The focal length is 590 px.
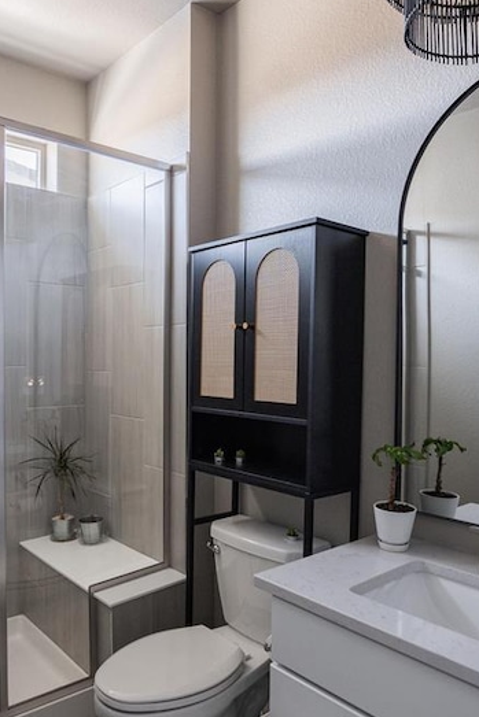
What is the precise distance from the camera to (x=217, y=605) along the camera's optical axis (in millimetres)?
2356

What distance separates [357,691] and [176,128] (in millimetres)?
2136

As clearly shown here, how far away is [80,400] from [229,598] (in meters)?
0.95

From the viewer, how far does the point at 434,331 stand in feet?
5.56

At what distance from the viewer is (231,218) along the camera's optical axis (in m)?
2.42

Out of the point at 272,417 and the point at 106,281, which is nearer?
the point at 272,417

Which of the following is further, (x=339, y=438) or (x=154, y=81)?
(x=154, y=81)

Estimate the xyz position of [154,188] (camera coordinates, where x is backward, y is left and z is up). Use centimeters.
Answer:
(-248, 36, 71)

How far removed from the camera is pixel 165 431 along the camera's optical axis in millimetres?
2454

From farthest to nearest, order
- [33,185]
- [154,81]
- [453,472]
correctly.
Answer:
1. [154,81]
2. [33,185]
3. [453,472]

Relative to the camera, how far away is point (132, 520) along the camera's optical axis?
2470 millimetres

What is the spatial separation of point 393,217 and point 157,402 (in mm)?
1200

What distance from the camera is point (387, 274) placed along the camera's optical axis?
1.82 meters

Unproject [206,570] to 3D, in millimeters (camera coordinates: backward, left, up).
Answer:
(-2364, 135, -862)

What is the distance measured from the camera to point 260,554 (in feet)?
6.16

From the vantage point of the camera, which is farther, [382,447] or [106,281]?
[106,281]

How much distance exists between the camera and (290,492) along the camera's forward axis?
1752 millimetres

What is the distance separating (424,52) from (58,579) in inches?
82.6

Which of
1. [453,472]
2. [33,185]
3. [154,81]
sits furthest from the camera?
[154,81]

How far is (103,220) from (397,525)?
63.9 inches

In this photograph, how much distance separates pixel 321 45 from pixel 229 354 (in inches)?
42.6

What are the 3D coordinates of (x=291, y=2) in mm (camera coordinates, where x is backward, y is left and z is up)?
(-2144, -183, 1263)

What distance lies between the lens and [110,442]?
2433mm
